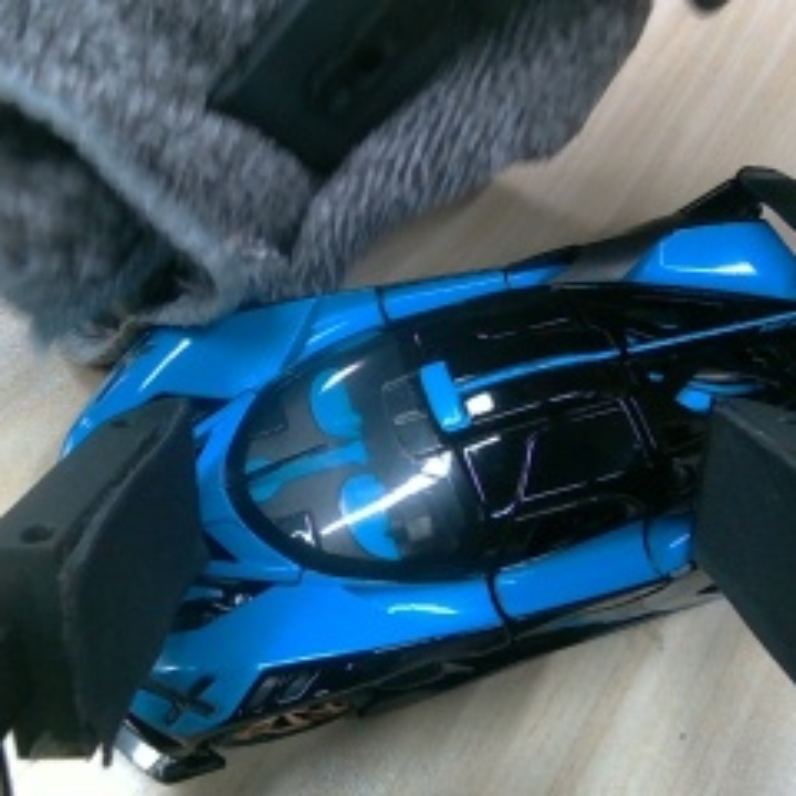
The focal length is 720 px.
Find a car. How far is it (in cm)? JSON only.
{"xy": [449, 422], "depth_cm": 10.1}
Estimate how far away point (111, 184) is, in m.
0.106
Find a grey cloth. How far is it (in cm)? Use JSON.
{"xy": [8, 121], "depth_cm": 10.1}
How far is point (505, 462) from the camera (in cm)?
10.1
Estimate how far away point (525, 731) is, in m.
0.112
